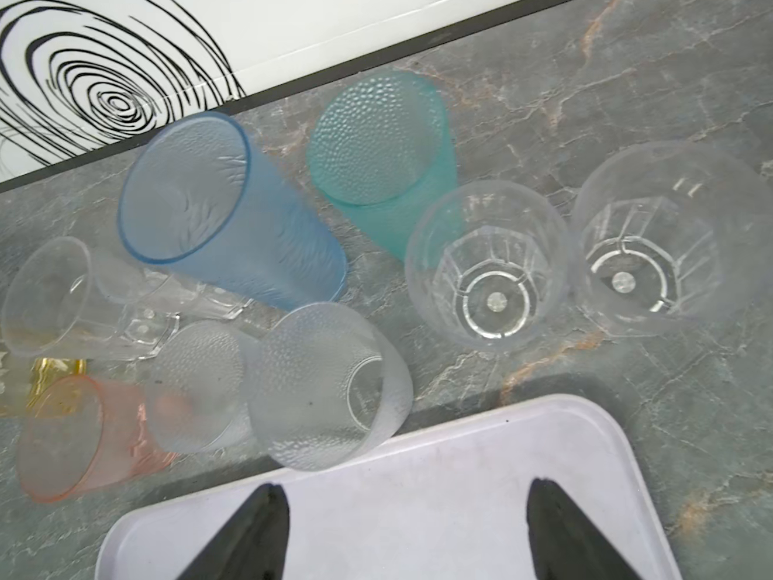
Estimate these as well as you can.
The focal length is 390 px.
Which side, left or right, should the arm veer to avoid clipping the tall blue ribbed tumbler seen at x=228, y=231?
right
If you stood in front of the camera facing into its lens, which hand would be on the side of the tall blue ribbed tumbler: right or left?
right
